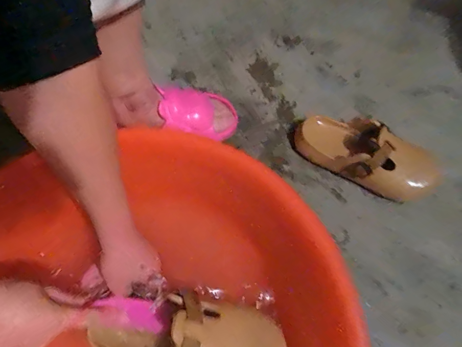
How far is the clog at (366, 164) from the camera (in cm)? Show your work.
Edges: (303, 120), (437, 186)
Actual size ≈ 25.7 cm
Size in the image = √((437 − 303)² + (186 − 120)²) = 149 px
Focal length ≈ 310 px
Depth = focal length × actual size ÷ size in the image = 310 × 25.7 ÷ 149 = 53.5 cm
